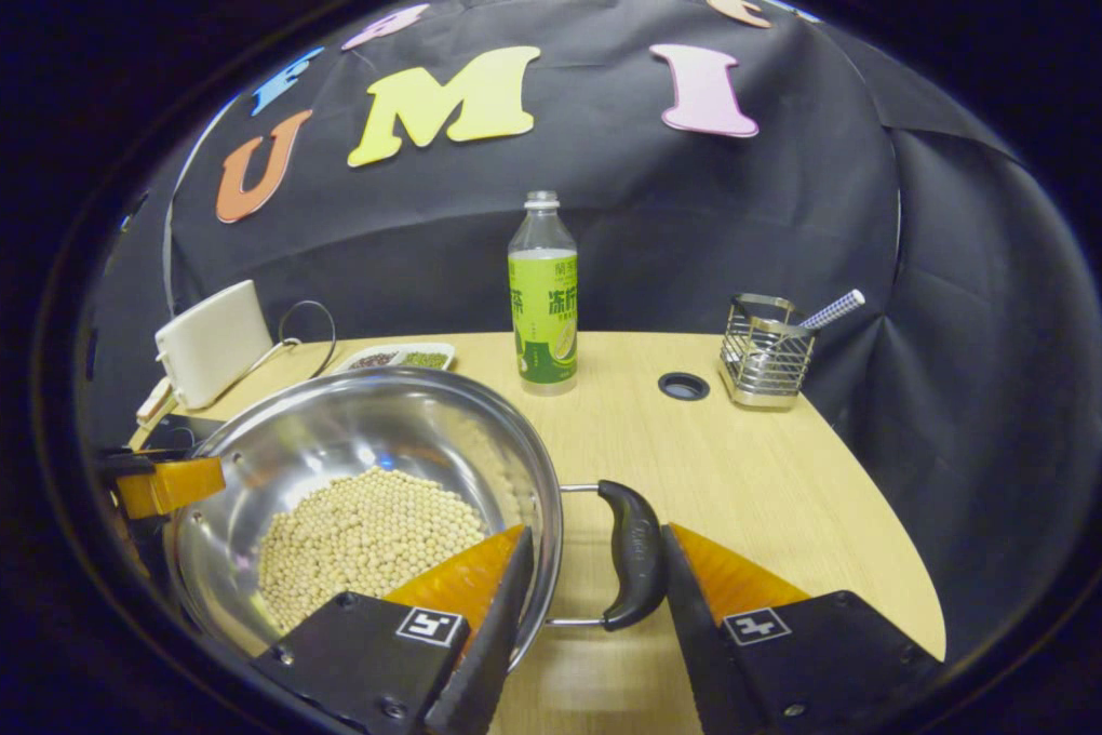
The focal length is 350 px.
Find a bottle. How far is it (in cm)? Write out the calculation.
Pixel: (543, 297)
Endpoints: (509, 289), (577, 289)
Apparent span = 577 - 509 = 68 px
True span ≈ 6.1 cm
Depth = focal length · true span / apparent span = 350 · 6.1 / 68 = 31.4 cm
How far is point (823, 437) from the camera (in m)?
0.276
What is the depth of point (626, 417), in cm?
31.2
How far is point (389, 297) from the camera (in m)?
0.535
